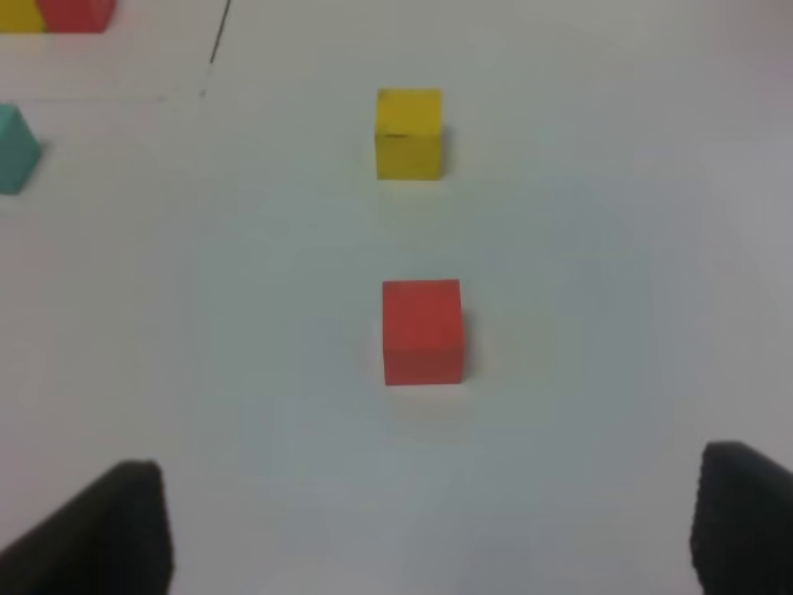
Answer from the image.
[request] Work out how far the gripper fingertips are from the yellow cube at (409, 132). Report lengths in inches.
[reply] 13.9 in, roughly.
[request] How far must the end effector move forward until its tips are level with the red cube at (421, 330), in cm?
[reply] Still 23.3 cm.
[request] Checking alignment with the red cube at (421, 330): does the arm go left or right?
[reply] right
